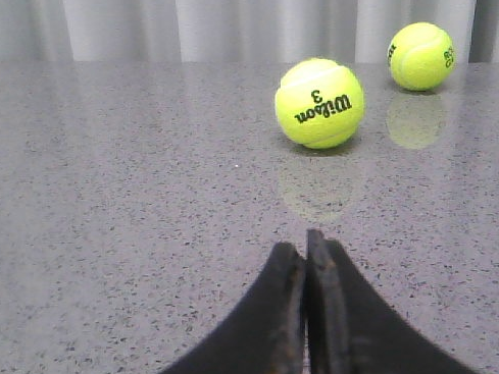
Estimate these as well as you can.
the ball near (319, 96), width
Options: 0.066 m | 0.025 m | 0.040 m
0.066 m
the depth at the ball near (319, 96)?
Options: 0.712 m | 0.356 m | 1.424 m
0.356 m
